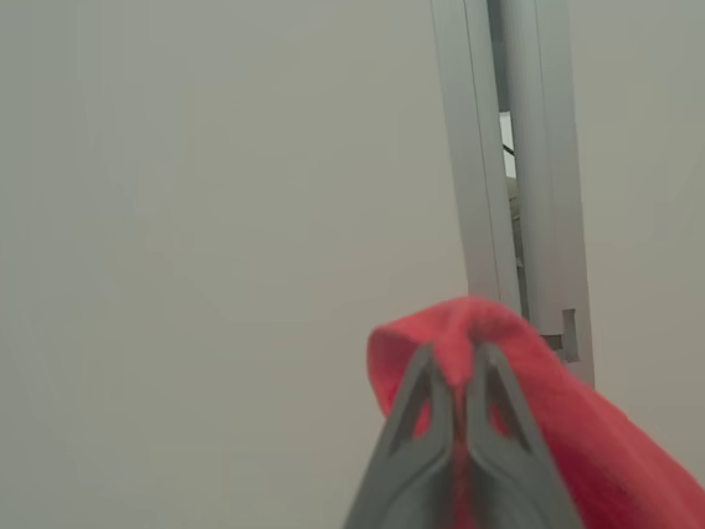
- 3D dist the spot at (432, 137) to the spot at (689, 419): 22.3 cm.
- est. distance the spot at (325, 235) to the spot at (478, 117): 9.8 cm.
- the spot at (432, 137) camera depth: 30.8 cm.
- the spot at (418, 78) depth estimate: 30.3 cm.
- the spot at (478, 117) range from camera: 30.8 cm.
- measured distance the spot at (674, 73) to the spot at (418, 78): 13.7 cm.
